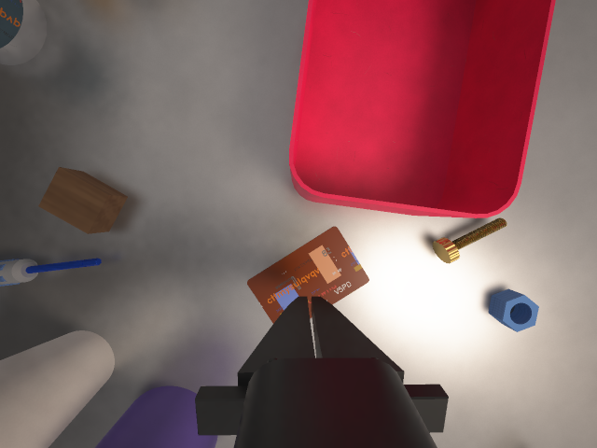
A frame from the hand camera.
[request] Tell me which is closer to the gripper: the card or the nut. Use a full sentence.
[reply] Comparing distances from the fingertips to the card and to the nut, the shorter one belongs to the card.
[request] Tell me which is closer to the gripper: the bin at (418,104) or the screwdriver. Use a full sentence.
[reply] Comparing distances from the fingertips to the bin and to the screwdriver, the shorter one belongs to the bin.
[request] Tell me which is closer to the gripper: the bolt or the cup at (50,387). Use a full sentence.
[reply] Comparing distances from the fingertips to the bolt and to the cup at (50,387), the shorter one belongs to the bolt.
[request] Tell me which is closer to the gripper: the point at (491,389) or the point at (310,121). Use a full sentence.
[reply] Comparing distances from the fingertips to the point at (491,389) and to the point at (310,121), the shorter one belongs to the point at (310,121).
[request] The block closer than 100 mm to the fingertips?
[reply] no
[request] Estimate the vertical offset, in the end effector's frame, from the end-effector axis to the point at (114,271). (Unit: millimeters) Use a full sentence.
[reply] Aligning the fingers with the point at (114,271), as seen in the wrist camera, takes a vertical move of 11 mm up.
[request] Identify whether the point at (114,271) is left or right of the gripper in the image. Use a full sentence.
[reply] To center on the point at (114,271), the arm must translate left.
